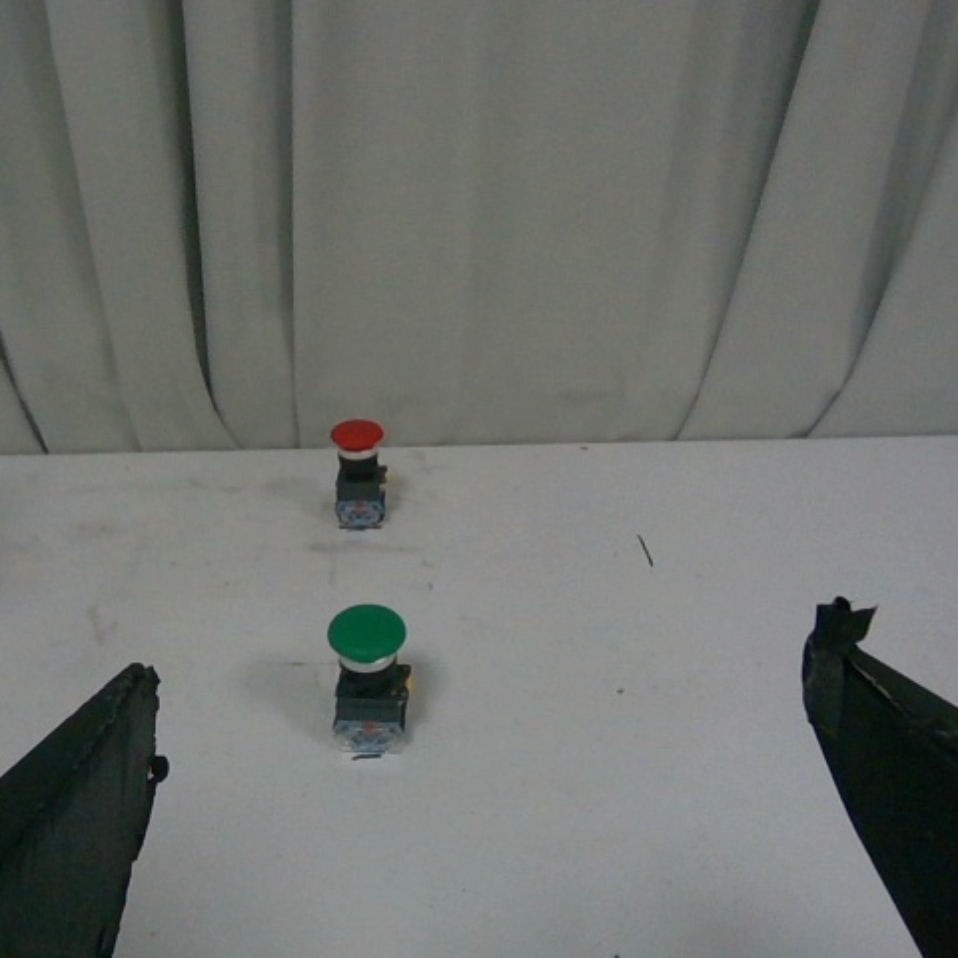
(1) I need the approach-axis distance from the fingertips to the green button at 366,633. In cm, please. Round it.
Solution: 22
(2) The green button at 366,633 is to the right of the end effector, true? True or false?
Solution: False
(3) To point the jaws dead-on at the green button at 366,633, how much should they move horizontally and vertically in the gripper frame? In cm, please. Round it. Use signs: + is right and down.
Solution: (-2, 18)
